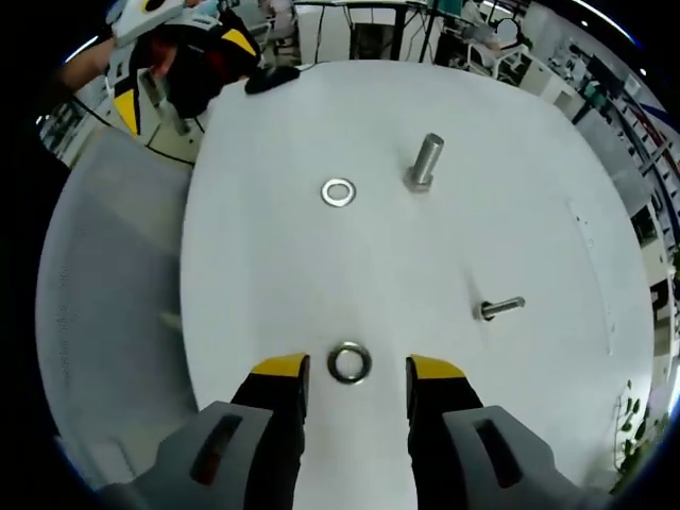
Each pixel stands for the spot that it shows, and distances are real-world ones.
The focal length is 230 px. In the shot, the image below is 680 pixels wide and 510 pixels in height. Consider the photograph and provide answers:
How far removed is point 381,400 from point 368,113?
0.347 m

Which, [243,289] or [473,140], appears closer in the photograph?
[243,289]

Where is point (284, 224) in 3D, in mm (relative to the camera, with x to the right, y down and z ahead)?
(-61, -34, 209)

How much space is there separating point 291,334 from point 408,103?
1.197 feet

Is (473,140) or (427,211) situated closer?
(427,211)

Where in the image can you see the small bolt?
(502,308)

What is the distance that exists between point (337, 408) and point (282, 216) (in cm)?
18.2

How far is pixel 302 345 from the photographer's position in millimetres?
172

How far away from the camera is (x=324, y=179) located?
0.229 m

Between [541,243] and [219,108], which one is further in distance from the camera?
[219,108]

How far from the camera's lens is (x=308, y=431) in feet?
0.476

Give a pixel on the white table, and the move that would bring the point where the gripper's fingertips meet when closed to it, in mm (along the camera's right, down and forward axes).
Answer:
[267,276], offset (-76, -47, 66)

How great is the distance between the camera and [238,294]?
18.4 cm

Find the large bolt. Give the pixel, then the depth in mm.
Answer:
(425, 162), 191 mm

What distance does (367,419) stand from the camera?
0.151m

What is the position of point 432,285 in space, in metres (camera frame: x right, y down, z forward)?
(0.076, 0.022, 0.192)

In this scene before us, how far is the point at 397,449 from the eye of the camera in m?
0.139

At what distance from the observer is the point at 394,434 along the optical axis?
0.477 feet

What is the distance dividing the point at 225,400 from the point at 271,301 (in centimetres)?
10.4

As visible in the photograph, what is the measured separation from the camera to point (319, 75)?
0.325 meters

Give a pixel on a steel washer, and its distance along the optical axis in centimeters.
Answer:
(350, 362), 16.8 centimeters
